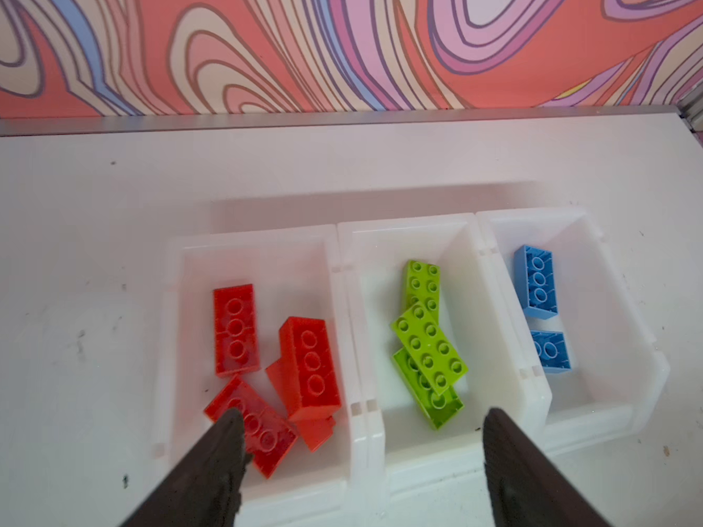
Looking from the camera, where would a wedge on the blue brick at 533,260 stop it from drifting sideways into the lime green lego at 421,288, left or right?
Left
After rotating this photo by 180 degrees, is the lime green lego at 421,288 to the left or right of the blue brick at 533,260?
Right
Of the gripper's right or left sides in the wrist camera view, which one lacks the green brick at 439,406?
Left
